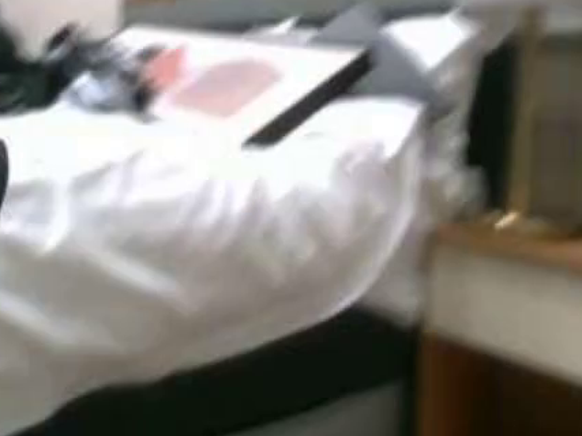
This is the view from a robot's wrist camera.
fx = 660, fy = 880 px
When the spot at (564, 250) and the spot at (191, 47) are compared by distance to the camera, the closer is the spot at (564, 250).
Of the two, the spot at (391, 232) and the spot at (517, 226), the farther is the spot at (517, 226).
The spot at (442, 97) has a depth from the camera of 5 ft.
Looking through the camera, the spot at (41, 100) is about 4 ft away.
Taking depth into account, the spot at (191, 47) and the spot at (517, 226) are 3 ft apart.
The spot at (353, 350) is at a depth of 4 ft.
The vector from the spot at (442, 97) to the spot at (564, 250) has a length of 1 ft.
